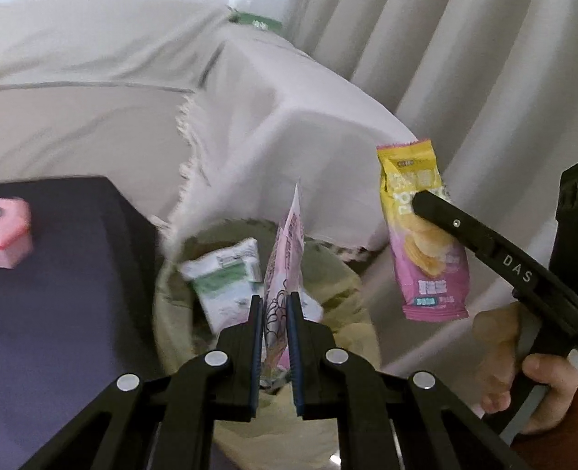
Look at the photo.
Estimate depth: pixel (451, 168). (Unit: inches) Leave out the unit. 15
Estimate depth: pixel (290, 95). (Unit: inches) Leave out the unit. 11
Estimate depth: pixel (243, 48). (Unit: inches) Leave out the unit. 18
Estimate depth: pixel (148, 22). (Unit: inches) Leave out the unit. 21
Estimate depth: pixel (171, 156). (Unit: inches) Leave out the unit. 17
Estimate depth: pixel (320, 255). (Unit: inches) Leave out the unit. 13
